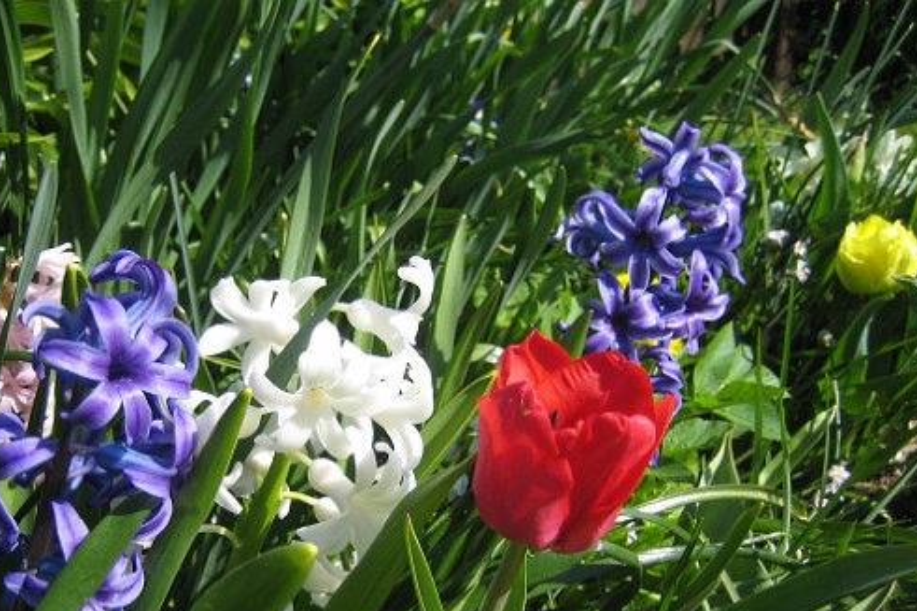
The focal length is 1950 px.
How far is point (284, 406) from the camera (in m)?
0.57
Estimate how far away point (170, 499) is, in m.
0.54
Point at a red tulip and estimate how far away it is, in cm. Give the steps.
Position in the image: (564, 443)
Endpoints: (518, 540), (606, 352)
Size in pixels = sqrt((606 - 518)^2 + (540 - 352)^2) = 208 px
Actual size ≈ 5.7 cm
Distance = focal length * actual size / size in pixels = 1950 * 5.7 / 208 = 53.4 cm
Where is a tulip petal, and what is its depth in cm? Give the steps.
Position in the image: (520, 468)
Endpoints: (505, 387), (535, 546)
Size in pixels = sqrt((535 - 505)^2 + (546 - 387)^2) = 162 px
Actual size ≈ 4.4 cm
Distance = focal length * actual size / size in pixels = 1950 * 4.4 / 162 = 53.0 cm
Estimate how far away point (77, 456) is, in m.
0.54
